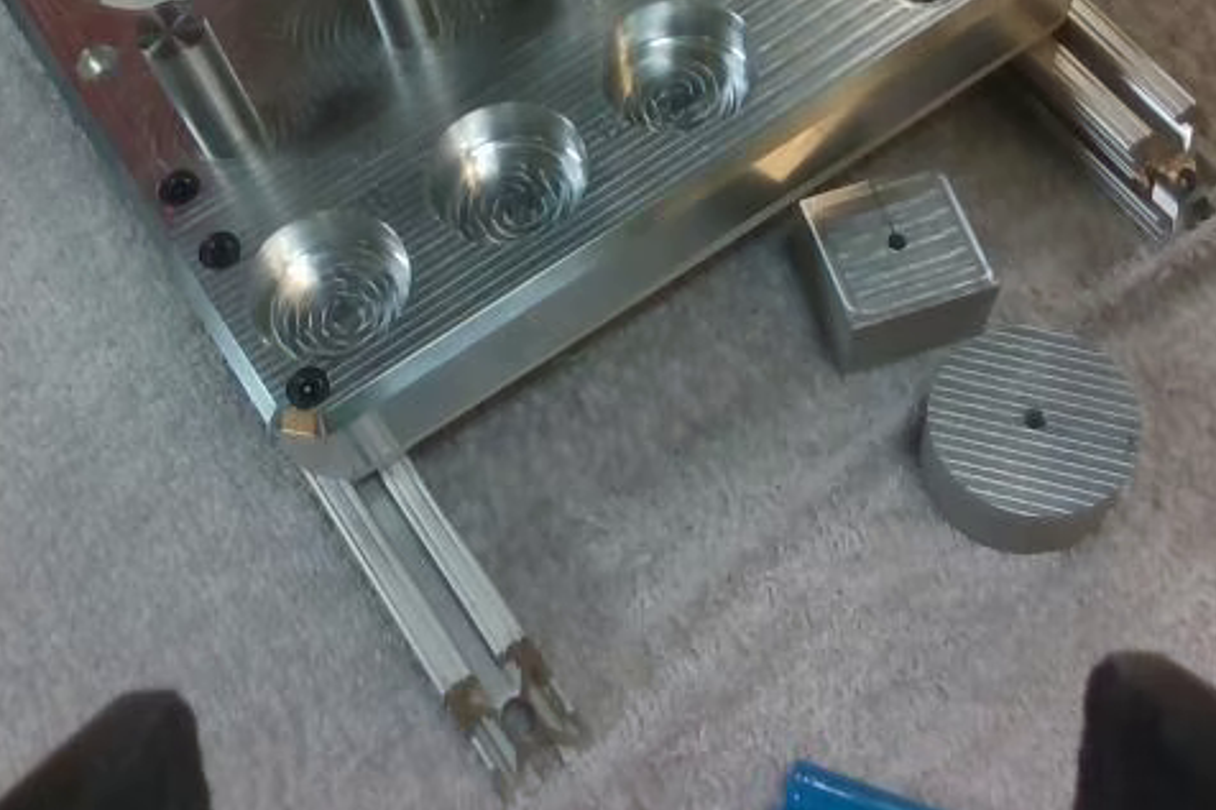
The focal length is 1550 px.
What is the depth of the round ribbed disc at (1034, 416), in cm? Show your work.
True size ≈ 5.4 cm
Edge pixels: (1012, 551), (1048, 332)
Apparent size = √((1048 − 1012)² + (551 − 332)²) = 222 px
Depth = focal length × true size / apparent size = 1550 × 5.4 / 222 = 37.7 cm
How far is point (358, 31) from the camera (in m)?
0.41
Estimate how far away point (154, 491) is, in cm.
42.0
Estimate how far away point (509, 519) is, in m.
0.41
